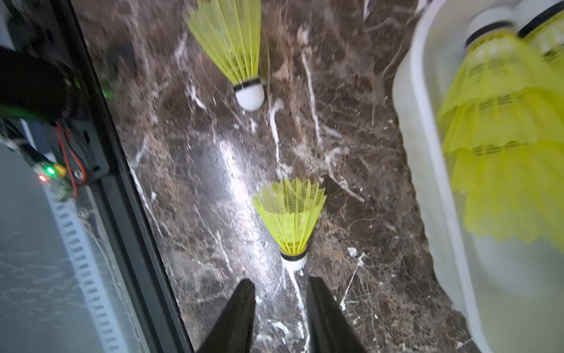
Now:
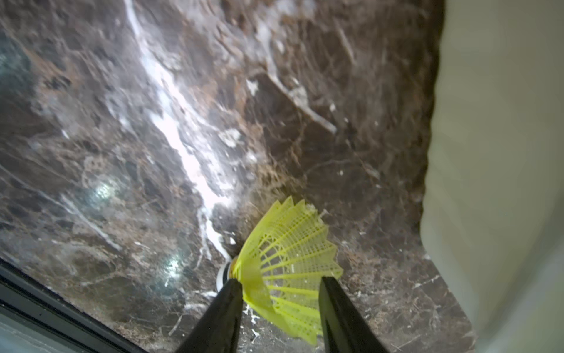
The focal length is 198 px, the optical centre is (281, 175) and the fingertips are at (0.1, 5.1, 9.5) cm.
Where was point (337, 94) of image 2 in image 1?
[362, 183]
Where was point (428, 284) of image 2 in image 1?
[469, 344]
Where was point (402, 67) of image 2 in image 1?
[394, 171]
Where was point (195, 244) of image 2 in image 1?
[278, 272]
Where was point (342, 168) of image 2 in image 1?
[371, 224]
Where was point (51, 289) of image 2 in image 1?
[177, 303]
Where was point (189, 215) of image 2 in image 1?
[278, 249]
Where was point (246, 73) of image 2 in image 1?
[319, 174]
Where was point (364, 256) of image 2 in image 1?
[399, 299]
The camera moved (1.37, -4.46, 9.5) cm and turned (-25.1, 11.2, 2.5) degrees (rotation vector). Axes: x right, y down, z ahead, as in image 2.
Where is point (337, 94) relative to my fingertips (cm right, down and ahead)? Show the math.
Same point in image 1: (362, 183)
Lens distortion: small, but non-square pixels can throw off triangulation
Depth by eye ≈ 9.2 cm
Right of the camera ≈ 2.6 cm
Down from the camera ≈ -3.5 cm
Offset = (right, down, depth) - fingertips = (2.6, -3.5, 9.2) - (0.1, 5.1, 9.5) = (2.5, -8.6, -0.3) cm
Between the fingers? no
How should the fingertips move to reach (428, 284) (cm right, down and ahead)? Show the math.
Same point in image 1: (469, 344)
Lens distortion: small
Corrected for the turn = (469, 344) rotated by (25.1, -11.2, -2.5) degrees = (383, 213)
Parallax in y = 213 - 284 = -71 px
Pixels from centre = 213 - 175 = 38 px
Depth = (focal length × move down - pixels from centre × move ahead) / parallax = (198 × (-4.46) - 38 × 9.5) / (-71) = (-883.08 - 361) / (-71) = -1244.08 / (-71) = 17.5 cm
Right of the camera ≈ 13.1 cm
Down from the camera ≈ 9.0 cm
Offset = (right, down, depth) - fingertips = (13.1, 9.0, 17.5) - (0.1, 5.1, 9.5) = (13.0, 3.9, 8.0) cm
Between the fingers? no
